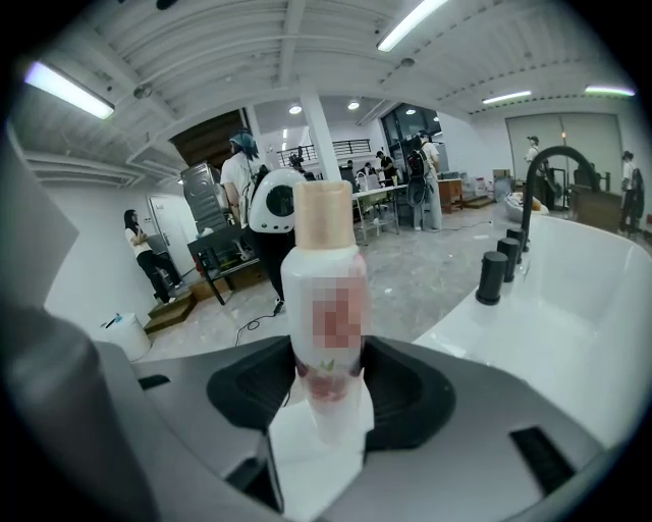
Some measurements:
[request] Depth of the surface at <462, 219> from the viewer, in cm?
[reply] Around 235 cm
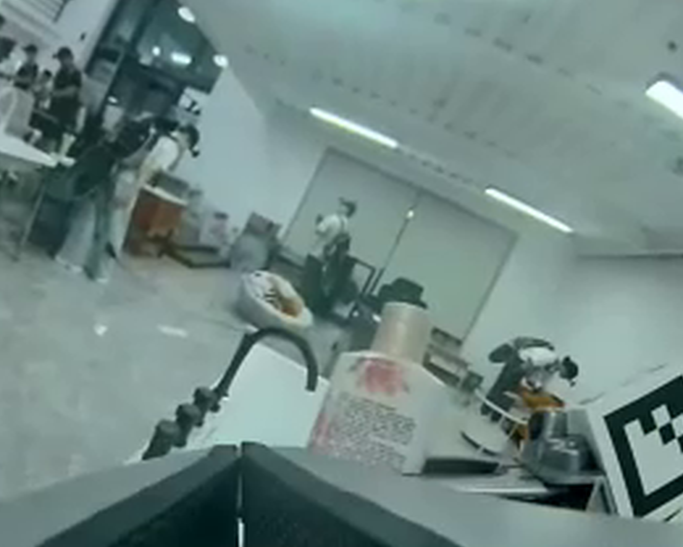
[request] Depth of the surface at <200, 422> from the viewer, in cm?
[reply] Around 83 cm
